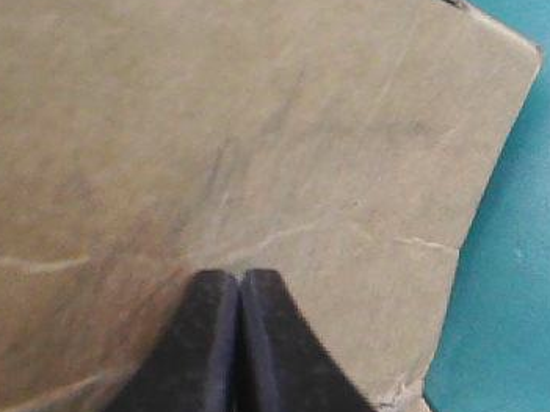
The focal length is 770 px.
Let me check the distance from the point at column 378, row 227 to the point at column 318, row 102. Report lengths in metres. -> approx. 0.05 metres
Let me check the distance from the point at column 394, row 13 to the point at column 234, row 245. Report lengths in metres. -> approx. 0.05 metres
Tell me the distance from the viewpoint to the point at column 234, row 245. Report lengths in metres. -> approx. 0.13 metres
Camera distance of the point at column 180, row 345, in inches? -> approx. 4 inches
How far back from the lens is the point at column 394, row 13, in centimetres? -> approx. 13 centimetres
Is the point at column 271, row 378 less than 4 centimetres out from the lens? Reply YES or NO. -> NO
